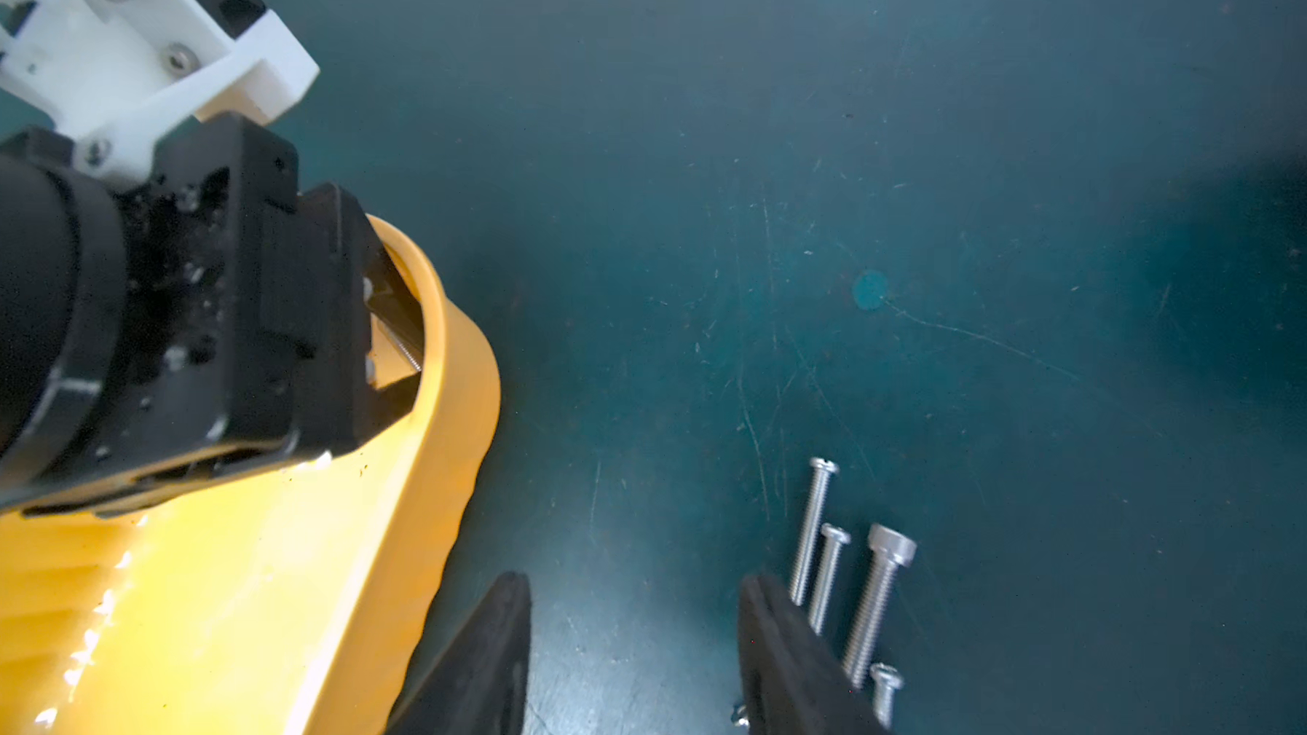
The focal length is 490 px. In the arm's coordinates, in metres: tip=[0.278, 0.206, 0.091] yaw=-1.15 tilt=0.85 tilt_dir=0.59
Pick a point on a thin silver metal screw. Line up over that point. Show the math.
Thin silver metal screw: at (834, 537)
Spot straight below the gripper: (656, 577)
Error right in the image ≈ 0.059 m
Error up in the image ≈ 0.012 m
Image right, in the arm's axes = (cos(yaw), sin(yaw)) = (cos(-1.15), sin(-1.15)) = (0.408, -0.913)
Image up, in the arm's axes = (-sin(yaw), cos(yaw)) = (0.913, 0.408)
Move = error right × image right + error up × image up = 0.059 × (0.408, -0.913) + 0.012 × (0.913, 0.408) = (0.035, -0.049) m
Target = tip + move = (0.278, 0.206) + (0.035, -0.049) = (0.313, 0.157) m
Length of the move = √(0.035² + (-0.049)²) = 0.060 m
Lined up already (within 0.02 m)? 0.060 ≥ 0.02, so no
